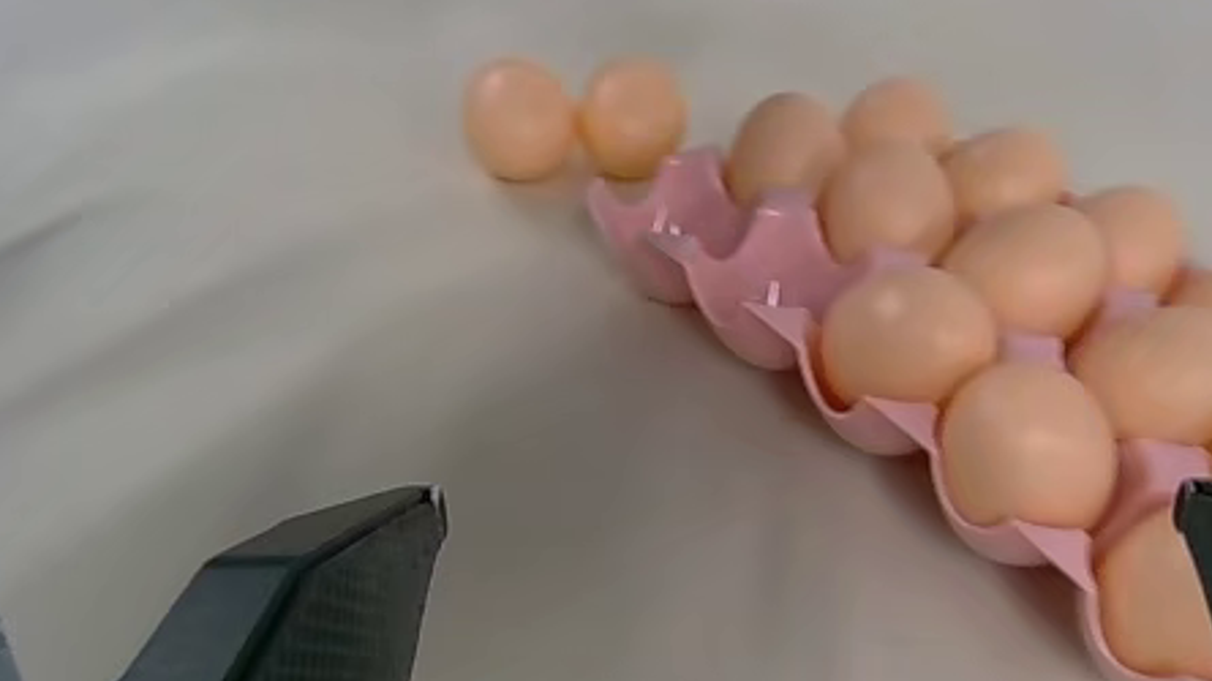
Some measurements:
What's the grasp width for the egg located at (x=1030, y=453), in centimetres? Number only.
4.1

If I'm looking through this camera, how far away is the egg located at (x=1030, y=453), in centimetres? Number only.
24.3

